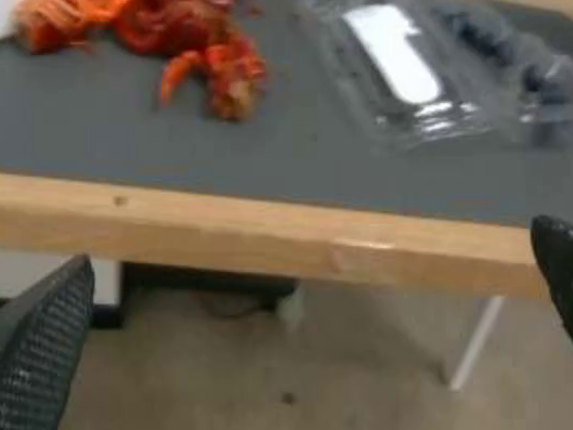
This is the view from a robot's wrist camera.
Straight-line distance, pixel (303, 168) to the takeout container at (521, 88) in inches? Number only.
9.2
Now determine: pixel (18, 417) or the takeout container at (521, 88), which is farther from the camera?
takeout container at (521, 88)
Estimate the camera's range to pixel (303, 168). (in inches) Number only.
13.0
Next, the distance between pixel (281, 378) and pixel (317, 303). (in inches) Number only.
9.3
Which one's further back, pixel (281, 378) or pixel (295, 176)?
pixel (281, 378)
depth of pixel (317, 303) relative to pixel (364, 186), how much more
(in inches) Number only.
42.6
Find the depth of pixel (328, 172). (in inches) Number only.
13.1
How much is the distance from pixel (364, 186) to pixel (18, 417) in inches? Number only.
10.4
